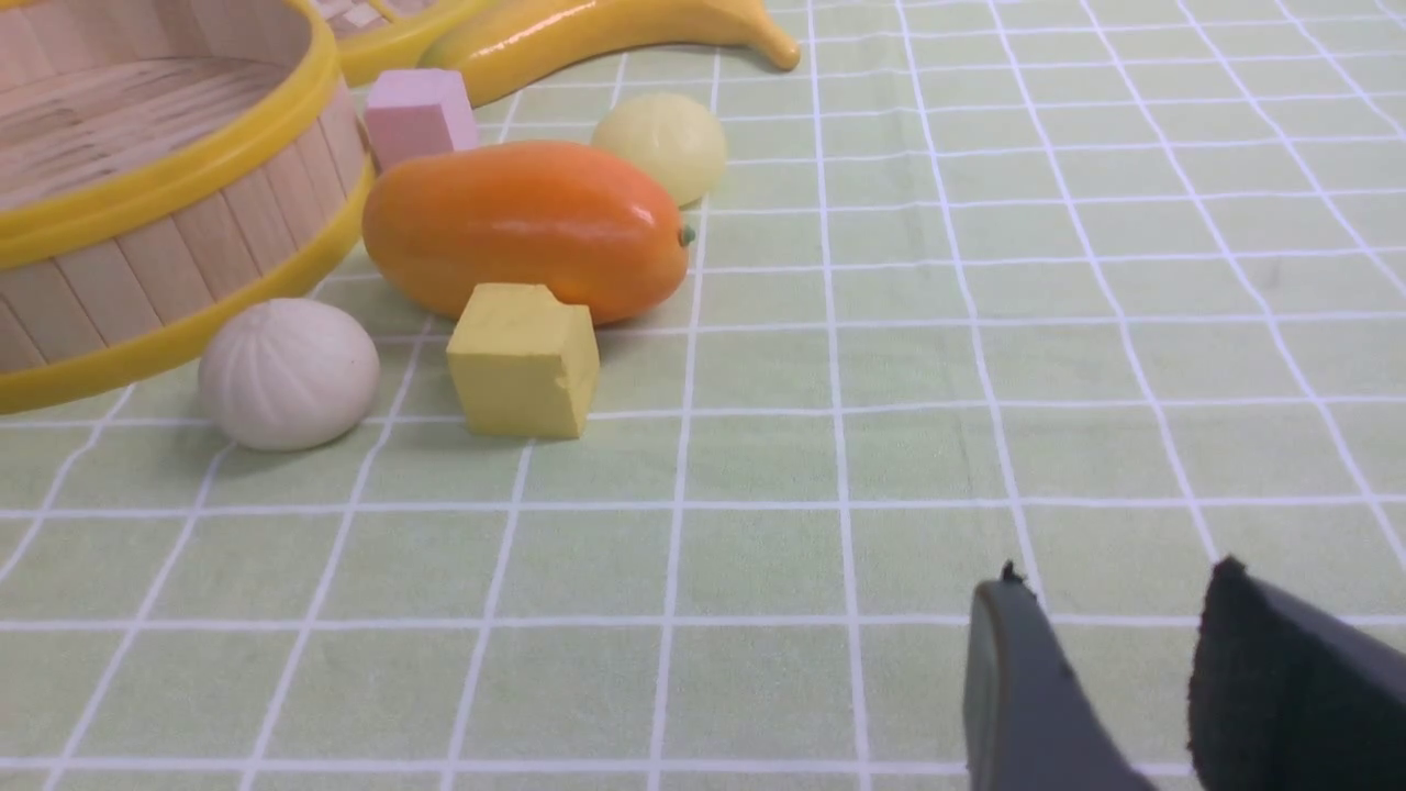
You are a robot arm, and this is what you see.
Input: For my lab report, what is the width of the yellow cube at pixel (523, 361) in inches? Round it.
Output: 2 inches.
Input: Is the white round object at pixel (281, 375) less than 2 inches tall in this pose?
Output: Yes.
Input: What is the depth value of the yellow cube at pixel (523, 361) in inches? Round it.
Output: 12 inches.
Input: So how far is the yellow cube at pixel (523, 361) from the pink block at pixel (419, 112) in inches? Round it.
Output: 7 inches.
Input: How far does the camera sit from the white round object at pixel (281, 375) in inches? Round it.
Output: 12 inches.
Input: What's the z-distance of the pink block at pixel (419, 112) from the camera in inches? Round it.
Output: 16 inches.
